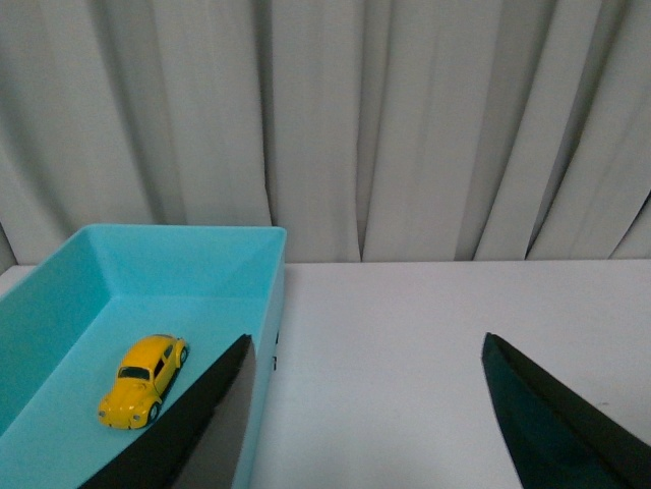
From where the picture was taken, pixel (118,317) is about 47.7 centimetres away.
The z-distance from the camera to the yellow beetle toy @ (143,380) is 35.5 centimetres.
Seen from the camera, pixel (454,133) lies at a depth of 47.0 centimetres.
